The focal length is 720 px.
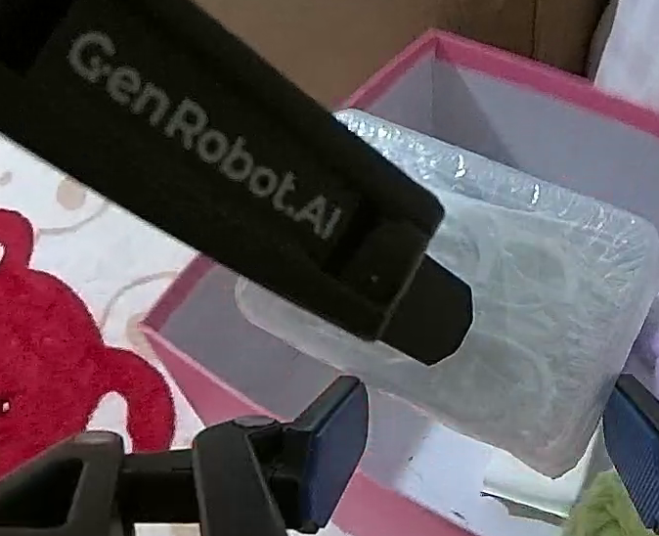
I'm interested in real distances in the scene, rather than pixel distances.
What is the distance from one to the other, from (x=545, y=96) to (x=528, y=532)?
197 mm

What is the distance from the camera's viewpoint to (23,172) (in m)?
0.47

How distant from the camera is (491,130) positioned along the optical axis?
0.35 meters

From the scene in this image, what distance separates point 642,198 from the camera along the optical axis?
32.1 cm

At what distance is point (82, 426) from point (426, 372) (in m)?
0.28

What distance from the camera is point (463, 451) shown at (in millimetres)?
318

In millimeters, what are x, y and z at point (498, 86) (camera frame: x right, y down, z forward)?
(78, -86, 330)

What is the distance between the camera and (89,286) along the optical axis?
40.5 cm

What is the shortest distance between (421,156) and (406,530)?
0.15 m

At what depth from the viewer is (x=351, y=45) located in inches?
15.03

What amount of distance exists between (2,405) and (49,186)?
158mm

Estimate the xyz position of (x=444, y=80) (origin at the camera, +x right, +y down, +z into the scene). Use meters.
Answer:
(0.055, -0.092, 0.348)

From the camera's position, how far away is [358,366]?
0.13 m

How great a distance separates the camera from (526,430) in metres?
0.12

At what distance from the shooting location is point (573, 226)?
12.0cm

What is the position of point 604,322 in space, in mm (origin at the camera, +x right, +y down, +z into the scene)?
(45, 9, 115)
